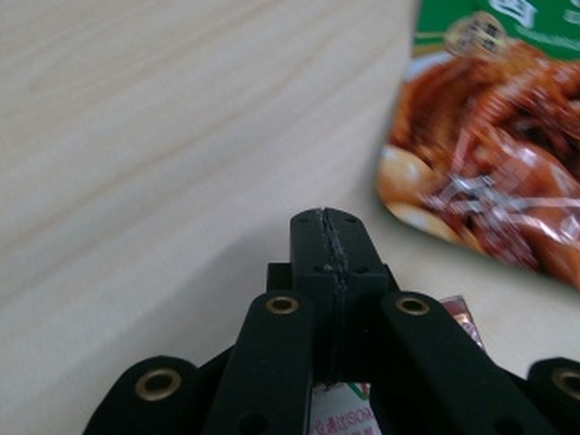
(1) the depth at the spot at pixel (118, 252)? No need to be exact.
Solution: ~5in
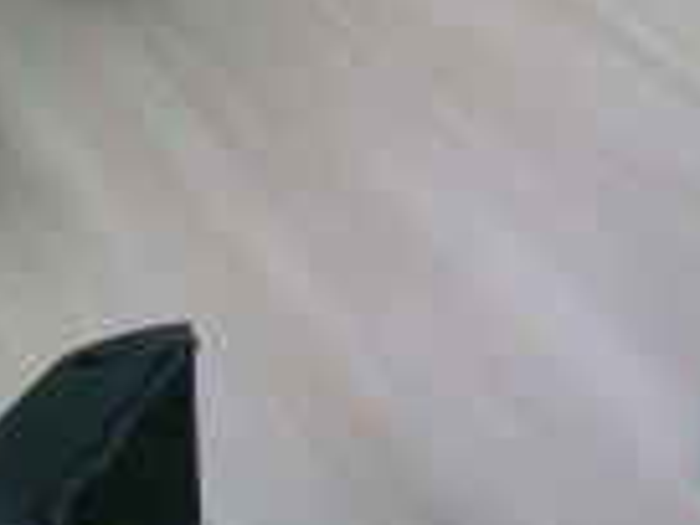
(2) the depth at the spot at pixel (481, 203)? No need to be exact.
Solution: ~8in
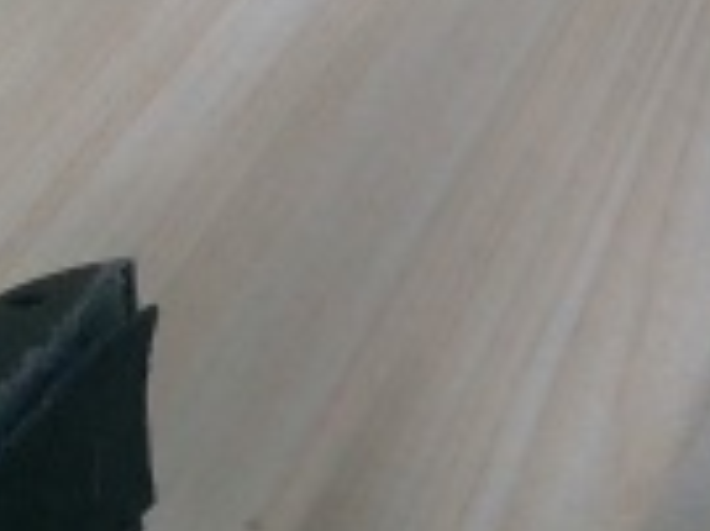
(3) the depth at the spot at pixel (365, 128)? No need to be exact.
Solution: ~6in
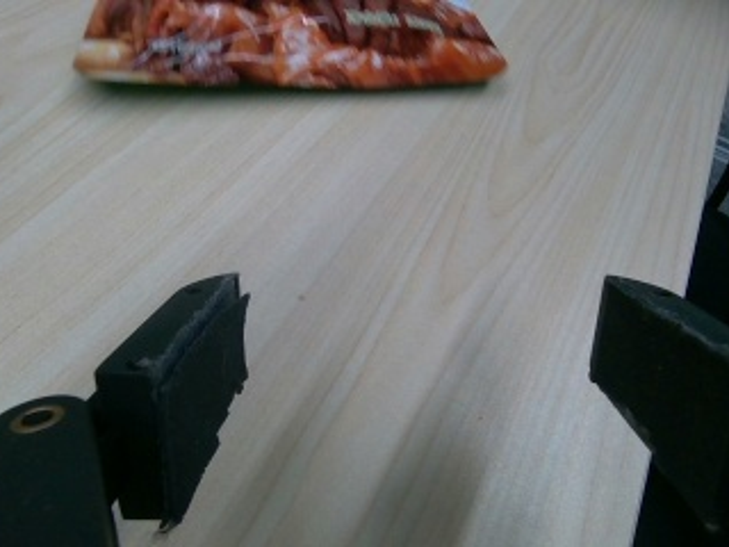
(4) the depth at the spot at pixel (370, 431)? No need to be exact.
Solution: ~5in
